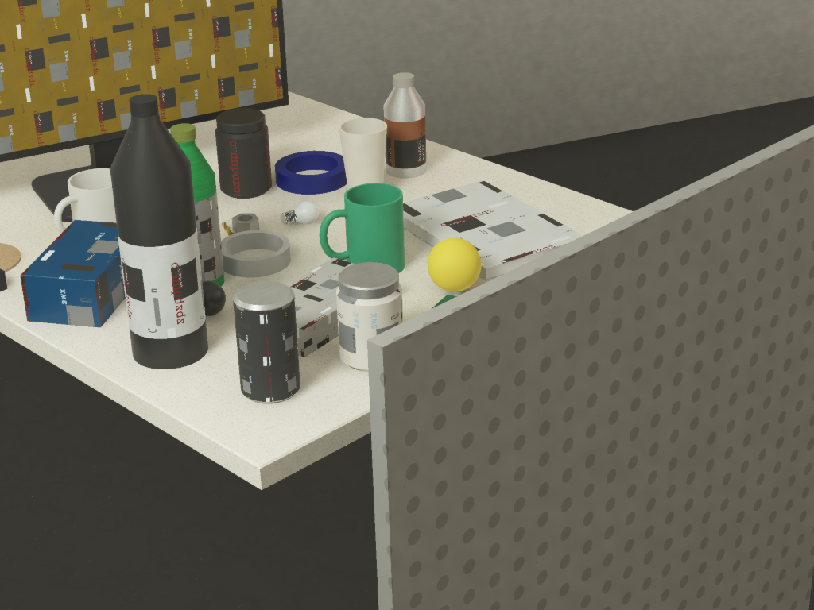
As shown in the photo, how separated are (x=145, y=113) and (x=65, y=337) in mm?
333

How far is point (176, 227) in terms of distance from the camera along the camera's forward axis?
69.16 inches

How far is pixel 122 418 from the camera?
11.619 ft

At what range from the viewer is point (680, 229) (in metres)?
1.679

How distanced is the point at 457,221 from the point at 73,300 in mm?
523

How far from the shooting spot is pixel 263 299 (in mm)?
1710

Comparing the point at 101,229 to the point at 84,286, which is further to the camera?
the point at 101,229

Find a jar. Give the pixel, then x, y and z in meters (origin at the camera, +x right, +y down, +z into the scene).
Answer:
(243, 153), at (-0.227, -0.210, 2.219)

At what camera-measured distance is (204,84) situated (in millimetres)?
2293

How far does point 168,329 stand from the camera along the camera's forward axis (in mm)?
1805

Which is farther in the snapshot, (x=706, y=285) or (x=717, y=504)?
(x=717, y=504)

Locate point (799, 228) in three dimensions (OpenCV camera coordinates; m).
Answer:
(0.456, -0.089, 1.858)

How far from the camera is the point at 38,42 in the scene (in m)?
2.155

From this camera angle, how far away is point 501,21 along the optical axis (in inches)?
183.66

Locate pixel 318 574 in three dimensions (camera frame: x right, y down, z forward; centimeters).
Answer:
(-16.7, 50.9, 301.7)

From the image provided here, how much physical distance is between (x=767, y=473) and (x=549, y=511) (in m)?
0.442

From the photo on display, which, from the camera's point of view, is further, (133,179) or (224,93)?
(224,93)

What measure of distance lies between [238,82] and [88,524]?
3.990 ft
